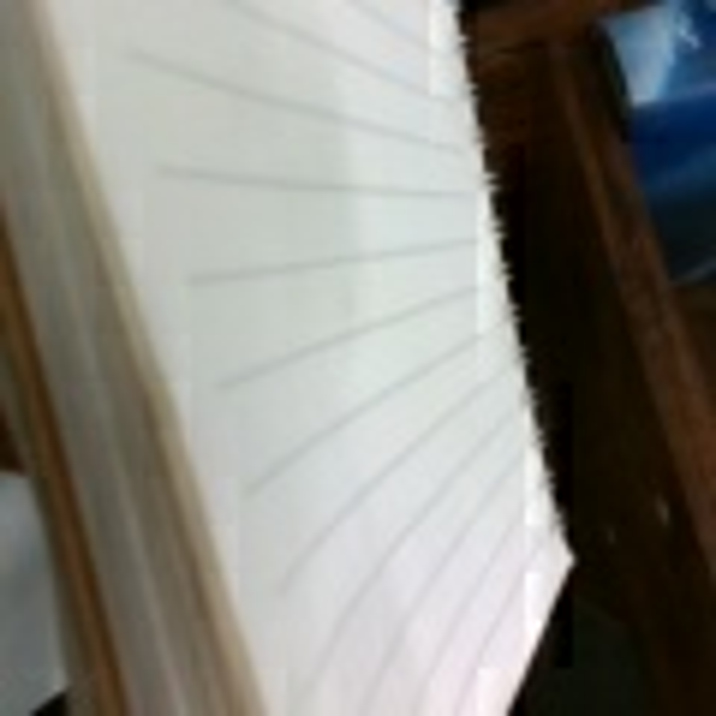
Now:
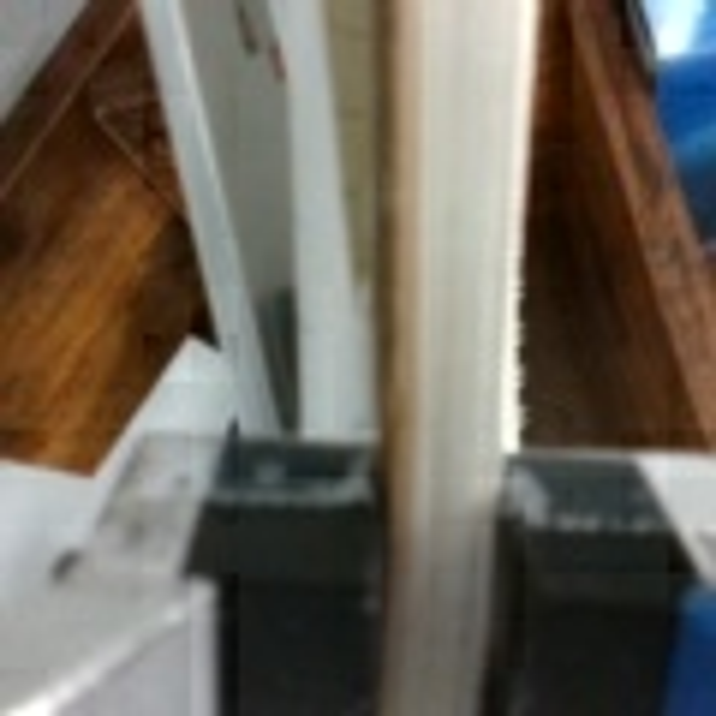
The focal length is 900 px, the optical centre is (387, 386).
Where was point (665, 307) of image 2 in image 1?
[637, 335]
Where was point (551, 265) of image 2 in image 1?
[533, 295]
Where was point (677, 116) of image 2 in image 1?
[650, 158]
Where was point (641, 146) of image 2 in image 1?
[616, 185]
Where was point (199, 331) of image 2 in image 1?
hidden
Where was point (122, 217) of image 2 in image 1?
hidden
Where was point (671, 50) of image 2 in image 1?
[646, 98]
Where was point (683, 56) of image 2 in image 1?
[657, 104]
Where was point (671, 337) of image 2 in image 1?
[642, 362]
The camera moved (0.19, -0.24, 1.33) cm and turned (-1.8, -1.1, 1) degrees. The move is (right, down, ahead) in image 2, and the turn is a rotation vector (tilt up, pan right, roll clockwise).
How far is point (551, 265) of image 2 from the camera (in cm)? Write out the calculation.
Match in image 1: (533, 295)
Lens distortion: small
Without the rotation = (533, 295) rotated by (1.8, 1.1, -1) degrees = (549, 263)
Disparity in x = 549 - 551 = -2 px, too small to triangulate
Depth ≈ 31.1 cm
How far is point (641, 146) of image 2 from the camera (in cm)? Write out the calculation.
Match in image 1: (616, 185)
Lens distortion: small
Without the rotation = (616, 185) rotated by (1.8, 1.1, -1) degrees = (632, 150)
Disparity in x = 632 - 641 = -9 px, too small to triangulate
Depth ≈ 22.2 cm
